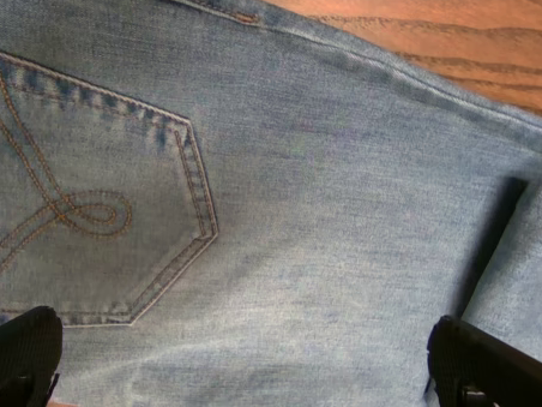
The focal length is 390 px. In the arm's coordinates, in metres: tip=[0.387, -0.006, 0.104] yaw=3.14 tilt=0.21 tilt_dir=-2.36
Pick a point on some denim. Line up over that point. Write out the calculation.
Denim: at (166, 165)
Where the gripper would land: (214, 192)
Gap right in the picture ≈ -0.024 m
Gap up in the picture ≈ 0.015 m
Picture right, in the arm's axes = (cos(yaw), sin(yaw)) = (cos(3.14), sin(3.14)) = (-1.000, 0.002)
Picture up, in the arm's axes = (-sin(yaw), cos(yaw)) = (-0.002, -1.000)
Move = gap right · picture right + gap up · picture up = -0.024 · (-1.000, 0.002) + 0.015 · (-0.002, -1.000) = (0.024, -0.015) m
Goal = tip + move = (0.387, -0.006) + (0.024, -0.015) = (0.411, -0.021) m
Distance to move = √(0.024² + (-0.015)²) = 0.028 m
Lined up already (within 0.02 m)? 0.028 ≥ 0.02, so no
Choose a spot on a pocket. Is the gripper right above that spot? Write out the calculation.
Pocket: at (40, 202)
Where the gripper would land: (214, 192)
Gap right in the picture ≈ -0.086 m
Gap up in the picture ≈ -0.002 m
Picture right, in the arm's axes = (cos(yaw), sin(yaw)) = (cos(3.14), sin(3.14)) = (-1.000, 0.002)
Picture up, in the arm's axes = (-sin(yaw), cos(yaw)) = (-0.002, -1.000)
Move = gap right · picture right + gap up · picture up = -0.086 · (-1.000, 0.002) + (-0.002) · (-0.002, -1.000) = (0.086, 0.002) m
Goal = tip + move = (0.387, -0.006) + (0.086, 0.002) = (0.473, -0.004) m
Distance to move = √(0.086² + 0.002²) = 0.086 m
Lined up (within 0.02 m)? 0.086 ≥ 0.02, so no
